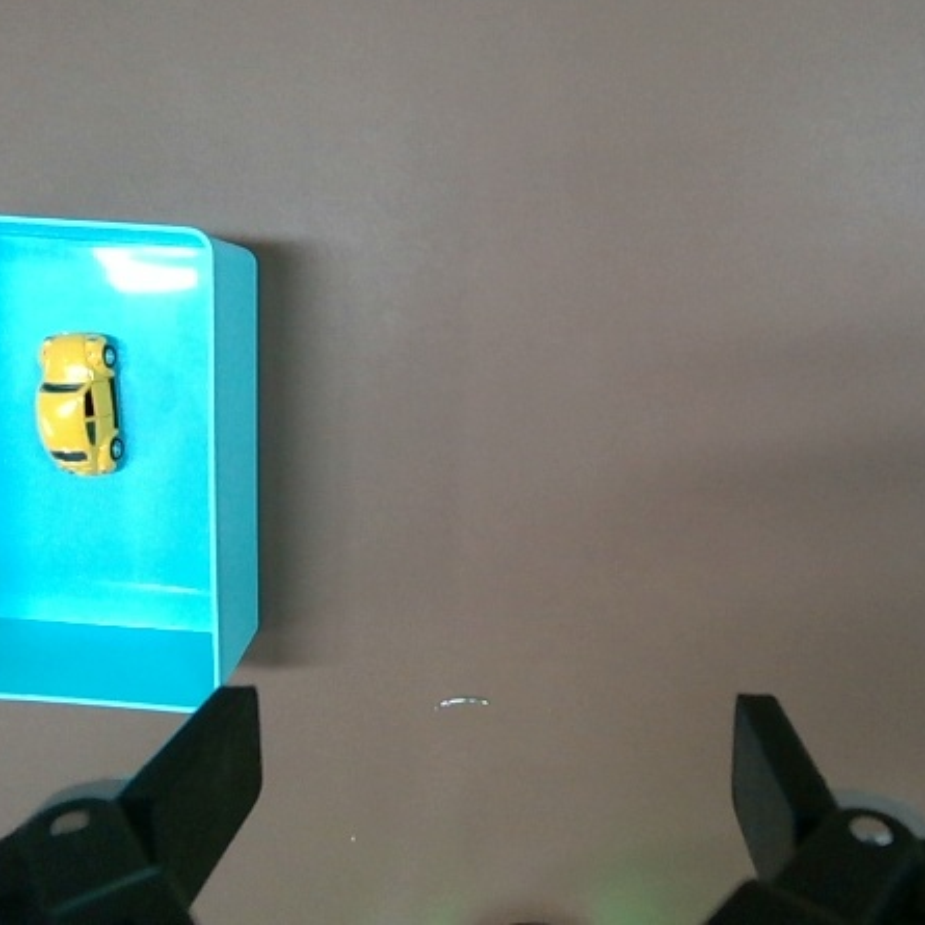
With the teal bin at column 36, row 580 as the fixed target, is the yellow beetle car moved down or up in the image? down
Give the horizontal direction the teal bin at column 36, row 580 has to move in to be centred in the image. right
